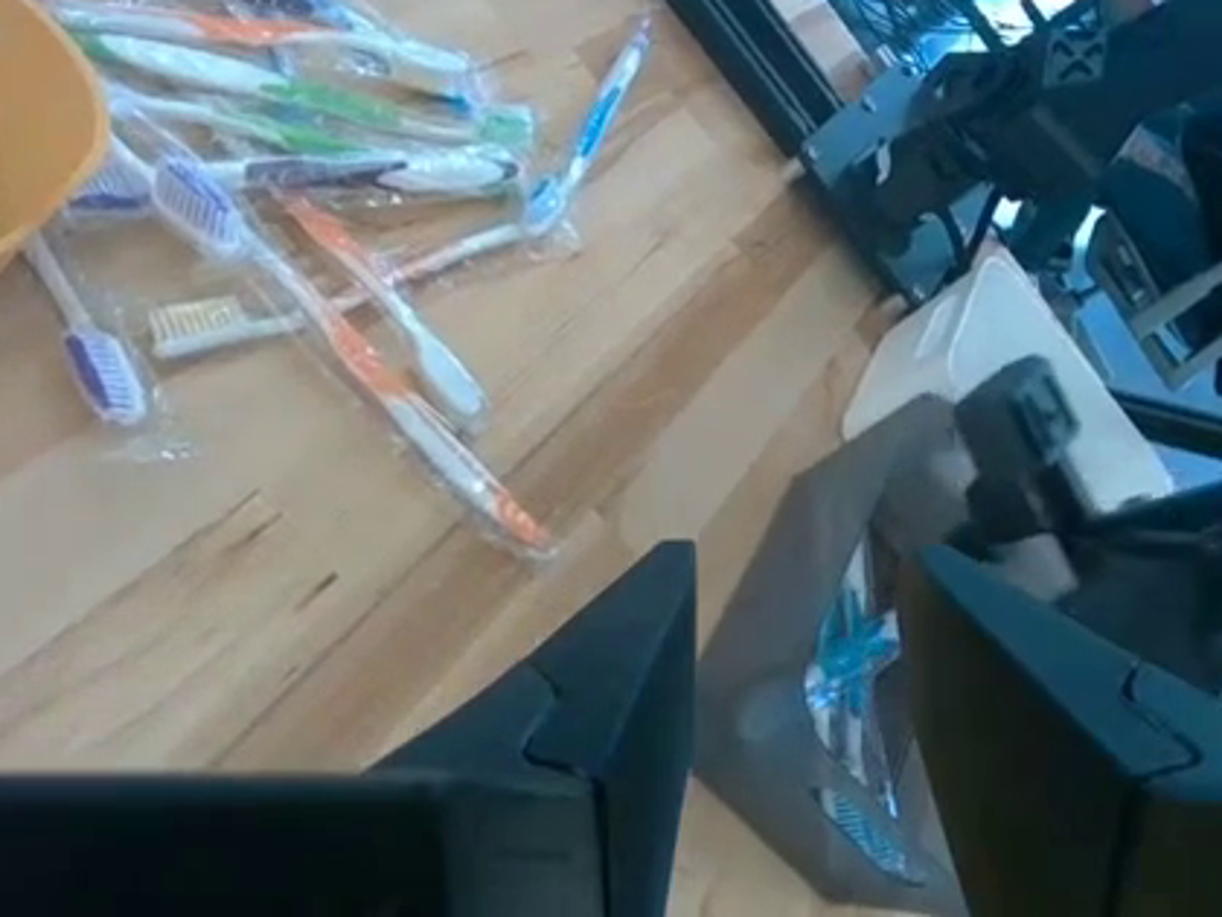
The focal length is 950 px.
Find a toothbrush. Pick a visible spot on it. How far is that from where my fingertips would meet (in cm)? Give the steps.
Where the fingertips would meet: at (815, 566), depth ≈ 11.0 cm
Toothbrush: at (452, 388), depth ≈ 36.1 cm
Ahead = object depth - fingertip depth = 36.1 - 11.0 = 25.1 cm
Right of the fingertips ≈ -11.6 cm
Down from the fingertips ≈ -2.4 cm
Total distance = √(ahead² + right² + down²) = √(25.1² + (-11.6)² + (-2.4)²) = 27.8 cm
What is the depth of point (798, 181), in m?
0.59
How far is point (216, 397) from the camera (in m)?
0.30
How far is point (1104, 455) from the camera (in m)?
0.58
